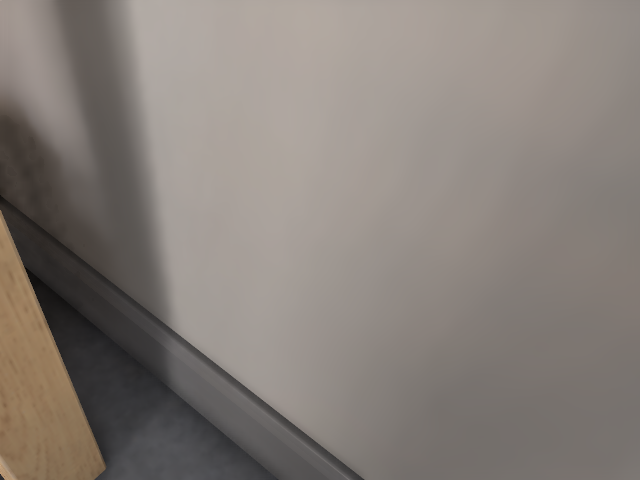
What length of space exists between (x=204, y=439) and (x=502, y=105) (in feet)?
1.640

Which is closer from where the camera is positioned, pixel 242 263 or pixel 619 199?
pixel 619 199

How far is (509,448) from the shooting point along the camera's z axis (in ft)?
1.105

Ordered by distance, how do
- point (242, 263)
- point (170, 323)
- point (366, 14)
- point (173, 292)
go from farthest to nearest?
1. point (170, 323)
2. point (173, 292)
3. point (242, 263)
4. point (366, 14)

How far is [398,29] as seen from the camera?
0.765 ft

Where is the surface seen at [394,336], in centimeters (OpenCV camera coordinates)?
(4.7, 6.0, 34.8)

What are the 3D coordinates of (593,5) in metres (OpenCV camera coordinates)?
(0.091, -0.078, 0.185)

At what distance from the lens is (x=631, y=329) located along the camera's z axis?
9.50 inches

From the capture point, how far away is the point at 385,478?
0.457 meters

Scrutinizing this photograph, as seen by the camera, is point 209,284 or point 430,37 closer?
point 430,37

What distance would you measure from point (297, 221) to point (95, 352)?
42.6 centimetres

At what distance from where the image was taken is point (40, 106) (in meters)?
0.483

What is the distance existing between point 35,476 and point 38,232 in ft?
0.947

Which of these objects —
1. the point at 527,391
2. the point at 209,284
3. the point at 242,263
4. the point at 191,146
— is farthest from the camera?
the point at 209,284

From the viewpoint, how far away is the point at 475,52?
21.8cm

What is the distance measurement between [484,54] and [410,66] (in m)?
0.034

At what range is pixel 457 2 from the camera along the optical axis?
212 millimetres

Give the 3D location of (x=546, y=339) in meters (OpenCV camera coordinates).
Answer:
(0.111, 0.049, 0.273)

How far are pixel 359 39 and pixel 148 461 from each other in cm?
49.5

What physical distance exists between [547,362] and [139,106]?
12.00 inches

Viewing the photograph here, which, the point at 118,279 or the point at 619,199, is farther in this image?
the point at 118,279

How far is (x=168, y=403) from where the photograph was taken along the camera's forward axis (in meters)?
0.621

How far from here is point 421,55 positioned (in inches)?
9.18
